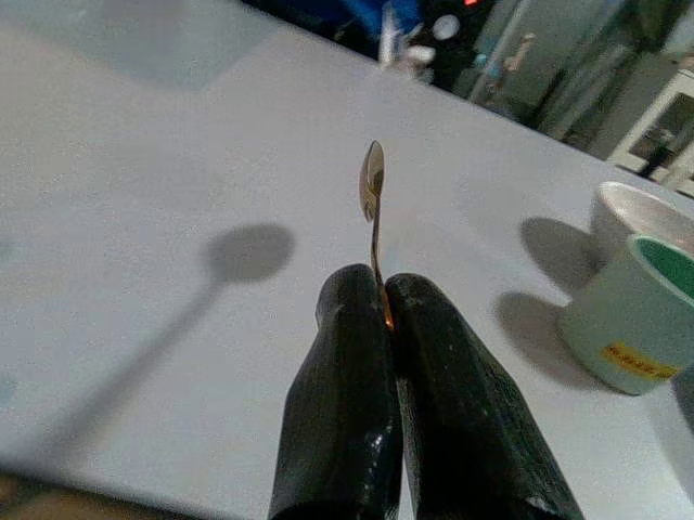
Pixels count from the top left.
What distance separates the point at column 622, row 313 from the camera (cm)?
Roughly 25.7 cm from the viewpoint.

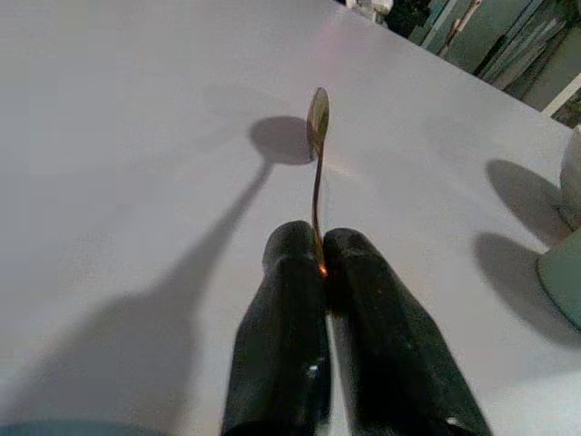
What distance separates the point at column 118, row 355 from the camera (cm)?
Roughly 10.4 cm from the viewpoint.

